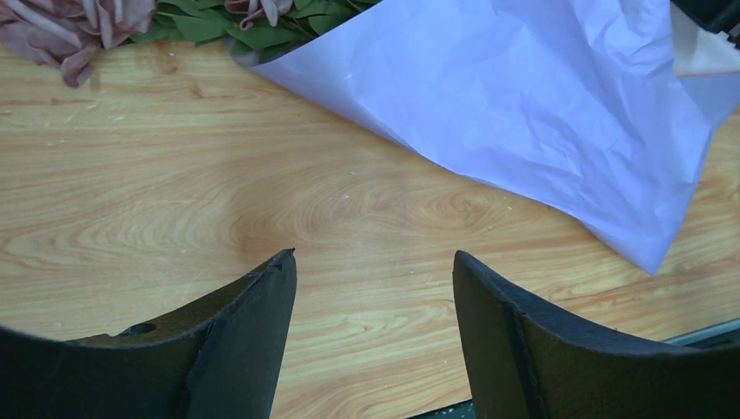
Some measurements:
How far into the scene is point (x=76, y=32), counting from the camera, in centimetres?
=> I'd estimate 19 centimetres.
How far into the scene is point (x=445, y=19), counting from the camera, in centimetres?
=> I'd estimate 23 centimetres.
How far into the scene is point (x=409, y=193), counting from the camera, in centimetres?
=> I'd estimate 29 centimetres.
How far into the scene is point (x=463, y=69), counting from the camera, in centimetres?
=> I'd estimate 25 centimetres.
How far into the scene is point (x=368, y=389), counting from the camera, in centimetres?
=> I'd estimate 29 centimetres.
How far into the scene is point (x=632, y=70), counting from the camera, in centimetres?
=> I'd estimate 29 centimetres.
